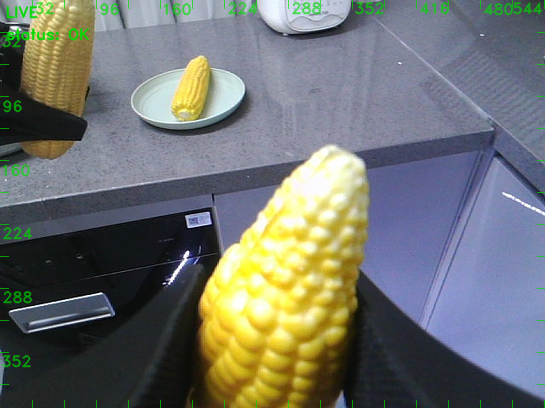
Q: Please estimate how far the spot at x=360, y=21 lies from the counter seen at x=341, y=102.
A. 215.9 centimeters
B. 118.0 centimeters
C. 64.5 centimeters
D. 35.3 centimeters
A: D
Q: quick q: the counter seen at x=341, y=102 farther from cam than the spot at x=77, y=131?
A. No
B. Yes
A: B
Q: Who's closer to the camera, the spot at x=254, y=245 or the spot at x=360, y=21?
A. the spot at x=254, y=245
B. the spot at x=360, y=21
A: A
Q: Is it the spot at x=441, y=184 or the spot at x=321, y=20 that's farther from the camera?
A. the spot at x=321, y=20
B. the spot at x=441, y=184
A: A
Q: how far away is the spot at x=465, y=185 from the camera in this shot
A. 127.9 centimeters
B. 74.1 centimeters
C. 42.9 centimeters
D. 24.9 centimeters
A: B
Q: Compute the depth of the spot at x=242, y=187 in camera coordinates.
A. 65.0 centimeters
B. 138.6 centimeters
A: A
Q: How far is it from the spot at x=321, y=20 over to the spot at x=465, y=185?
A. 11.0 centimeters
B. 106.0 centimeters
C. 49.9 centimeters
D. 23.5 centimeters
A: C
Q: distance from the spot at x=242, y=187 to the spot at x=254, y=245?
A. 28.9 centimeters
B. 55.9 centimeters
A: B
